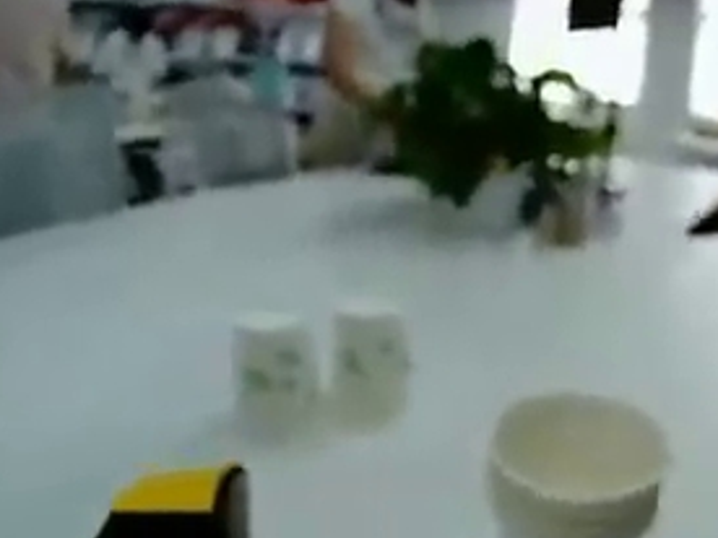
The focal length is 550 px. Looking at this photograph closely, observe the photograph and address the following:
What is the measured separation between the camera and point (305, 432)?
394mm

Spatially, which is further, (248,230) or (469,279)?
(248,230)

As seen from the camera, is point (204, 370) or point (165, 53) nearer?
point (204, 370)

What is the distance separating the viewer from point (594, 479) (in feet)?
0.626

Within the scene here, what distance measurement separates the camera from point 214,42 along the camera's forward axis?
4.926 meters

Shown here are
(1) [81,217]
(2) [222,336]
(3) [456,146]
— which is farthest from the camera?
(1) [81,217]

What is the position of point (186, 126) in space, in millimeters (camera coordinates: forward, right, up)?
(2562, -880, 655)

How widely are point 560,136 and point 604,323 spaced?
366 millimetres

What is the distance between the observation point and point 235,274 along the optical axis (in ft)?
2.362

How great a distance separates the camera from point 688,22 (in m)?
4.214

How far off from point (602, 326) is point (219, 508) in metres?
0.522

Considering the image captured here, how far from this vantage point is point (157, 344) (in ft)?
1.738

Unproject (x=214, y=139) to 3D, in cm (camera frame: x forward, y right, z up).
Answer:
(264.6, -74.5, 61.1)

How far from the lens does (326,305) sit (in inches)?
24.38

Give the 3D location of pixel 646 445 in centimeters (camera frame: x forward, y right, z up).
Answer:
(19.6, 11.2, -7.5)

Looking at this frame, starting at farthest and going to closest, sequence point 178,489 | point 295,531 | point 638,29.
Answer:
1. point 638,29
2. point 295,531
3. point 178,489

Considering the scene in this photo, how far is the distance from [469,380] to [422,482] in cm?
13.6

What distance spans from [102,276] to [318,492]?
20.22 inches

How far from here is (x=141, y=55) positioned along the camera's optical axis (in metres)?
4.498

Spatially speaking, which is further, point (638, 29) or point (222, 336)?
point (638, 29)

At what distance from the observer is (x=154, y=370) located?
1.577 ft

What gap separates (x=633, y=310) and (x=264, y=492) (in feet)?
1.473

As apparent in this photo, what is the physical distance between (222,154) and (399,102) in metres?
1.984
